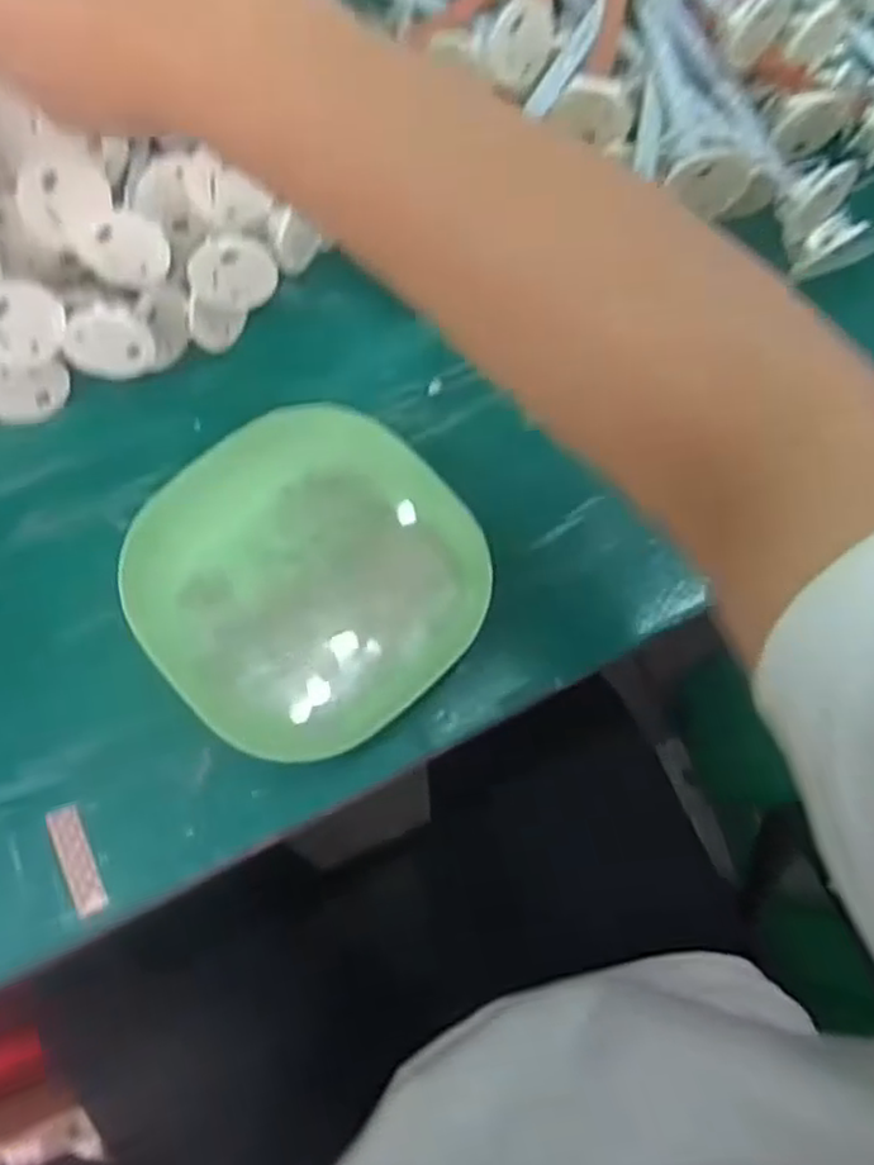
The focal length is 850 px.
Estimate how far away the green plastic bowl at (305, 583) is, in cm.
37.7
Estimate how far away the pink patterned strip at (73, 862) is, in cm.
35.1
